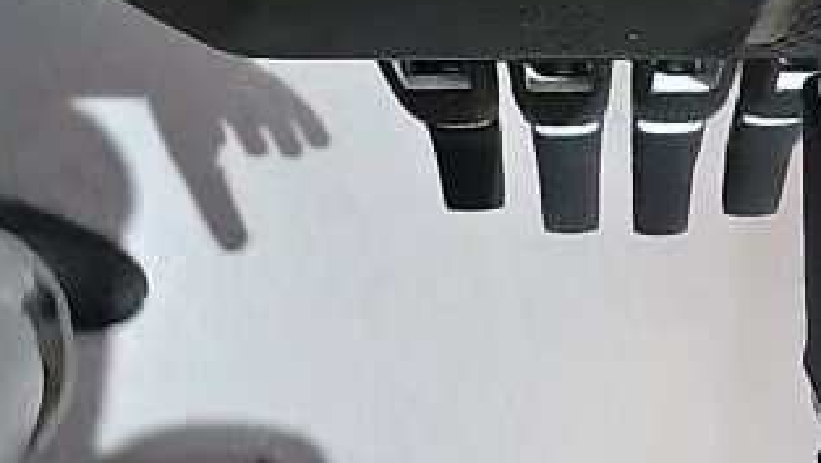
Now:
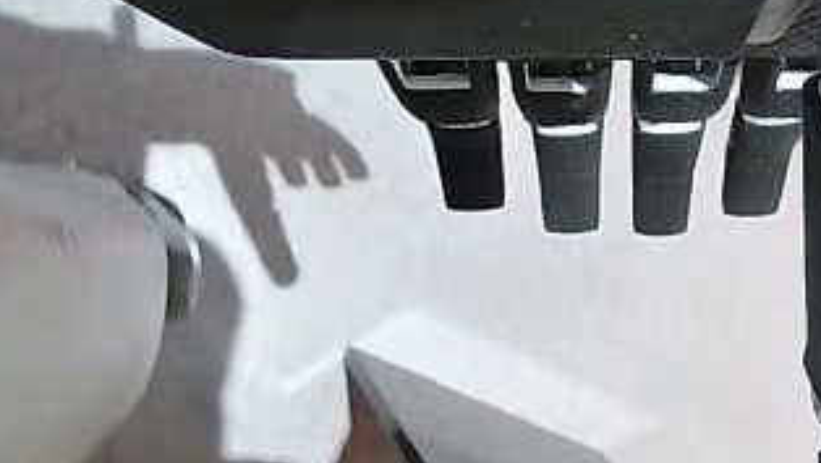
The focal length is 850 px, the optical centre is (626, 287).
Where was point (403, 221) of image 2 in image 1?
[360, 344]
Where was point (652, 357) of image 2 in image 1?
out of view
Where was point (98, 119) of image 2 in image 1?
[100, 168]
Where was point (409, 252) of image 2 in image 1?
[354, 376]
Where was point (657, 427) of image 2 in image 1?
out of view
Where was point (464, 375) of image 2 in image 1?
out of view
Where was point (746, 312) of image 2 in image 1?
out of view
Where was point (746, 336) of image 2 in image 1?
out of view
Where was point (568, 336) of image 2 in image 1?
out of view
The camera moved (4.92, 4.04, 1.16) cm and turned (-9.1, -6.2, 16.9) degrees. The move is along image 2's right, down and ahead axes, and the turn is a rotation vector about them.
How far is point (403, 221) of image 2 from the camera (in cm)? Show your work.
Match in image 1: (360, 344)
Lens distortion: small
With the camera's turn undone = (360, 344) rotated by (9.1, 6.2, -16.9) degrees = (465, 270)
Shift in x = 465 - 403 = 62 px
Pixels from centre = 465 - 626 = -161 px
Depth = (focal length · move right - pixels from centre · move ahead) / shift = (850 · 4.92 - (-161) · 1.16) / 62 = (4182 - (-186.76)) / 62 = 4368.76 / 62 = 70.5 cm
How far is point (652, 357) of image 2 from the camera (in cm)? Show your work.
Match in image 1: out of view, so can't triangulate
Depth by eye ≈ 86.1 cm
